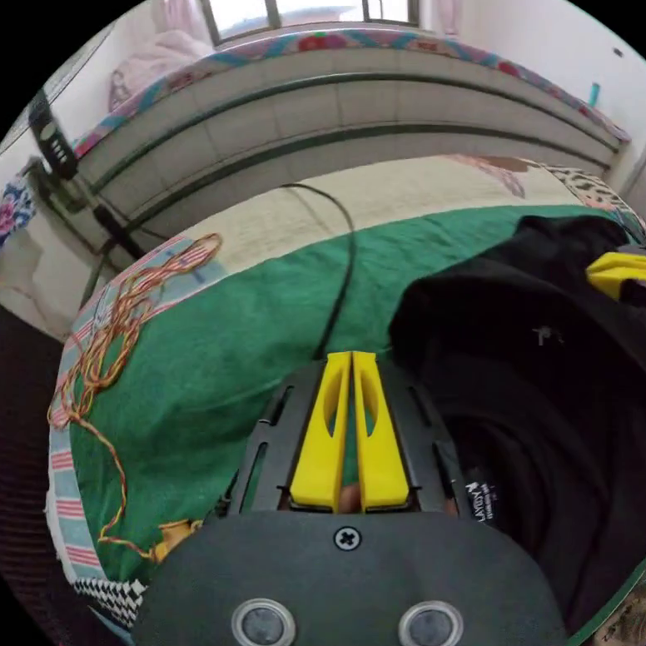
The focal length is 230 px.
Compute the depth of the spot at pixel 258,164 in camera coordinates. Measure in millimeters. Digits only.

806

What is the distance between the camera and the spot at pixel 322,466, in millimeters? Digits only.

65

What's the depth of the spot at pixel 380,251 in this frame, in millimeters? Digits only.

289

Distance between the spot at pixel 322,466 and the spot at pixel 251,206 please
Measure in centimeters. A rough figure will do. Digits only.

48

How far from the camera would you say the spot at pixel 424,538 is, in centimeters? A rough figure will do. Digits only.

4

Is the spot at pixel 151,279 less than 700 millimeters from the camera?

yes

